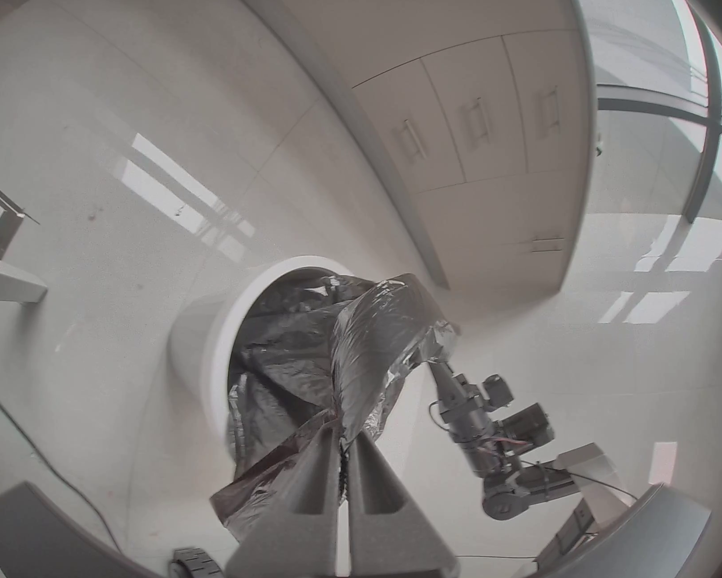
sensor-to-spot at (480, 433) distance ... 24.8 centimeters.
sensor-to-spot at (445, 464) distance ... 95.4 centimeters.
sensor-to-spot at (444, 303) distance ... 145.6 centimeters.
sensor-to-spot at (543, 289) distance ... 115.6 centimeters.
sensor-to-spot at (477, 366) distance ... 116.0 centimeters.
